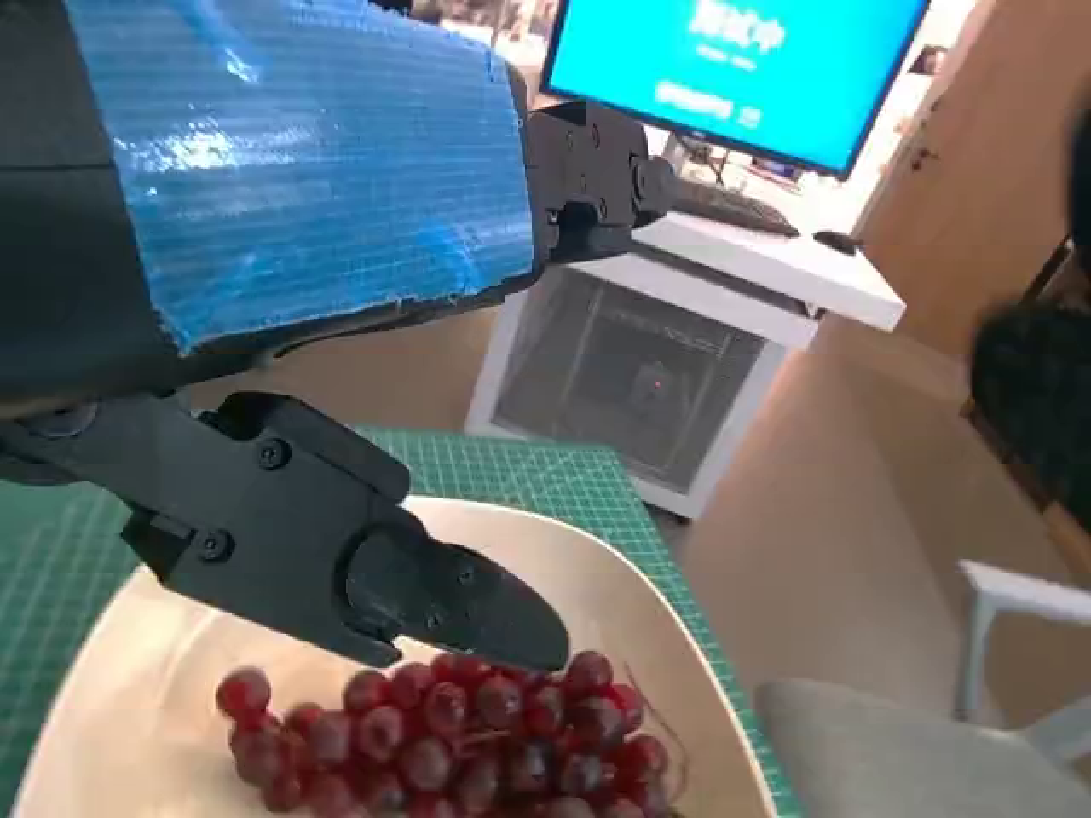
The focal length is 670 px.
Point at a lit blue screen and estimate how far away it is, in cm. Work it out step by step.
Position in the image: (750, 67)
Edges: (546, 89), (890, 89)
Span in the image = 890 - 546 = 344 px
Actual span ≈ 57.3 cm
Distance from the camera = focal length · actual span / span in the image = 670 · 57.3 / 344 = 111.6 cm
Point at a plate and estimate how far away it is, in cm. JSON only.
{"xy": [612, 581], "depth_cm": 31.6}
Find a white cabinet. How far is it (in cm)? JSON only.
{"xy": [663, 374], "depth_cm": 153.5}
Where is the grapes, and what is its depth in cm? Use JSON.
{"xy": [454, 726], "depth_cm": 22.9}
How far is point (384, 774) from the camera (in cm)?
22.5
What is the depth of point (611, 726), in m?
0.236
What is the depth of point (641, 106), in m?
1.137
